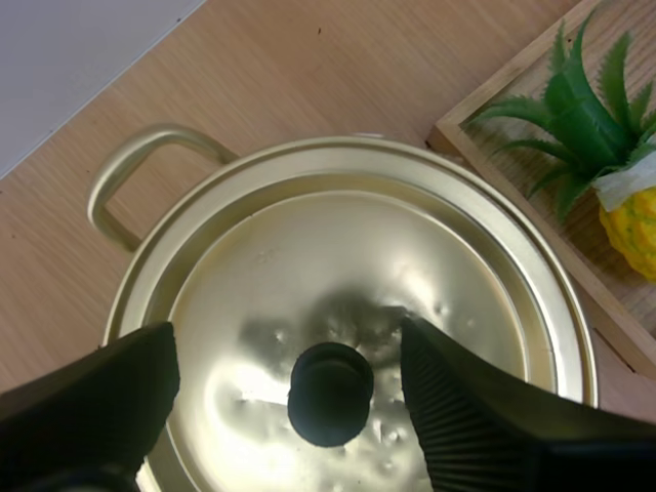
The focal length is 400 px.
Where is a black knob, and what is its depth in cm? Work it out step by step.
Position in the image: (330, 393)
Opposite edges: (323, 446), (337, 342)
Span in pixels = √((337 − 323)² + (446 − 342)²) = 105 px
Physical span ≈ 3.2 cm
Distance from the camera = focal length × physical span ÷ span in pixels = 400 × 3.2 ÷ 105 = 12.2 cm
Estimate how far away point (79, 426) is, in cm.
7.4
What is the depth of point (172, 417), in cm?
14.7
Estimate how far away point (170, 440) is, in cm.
14.6
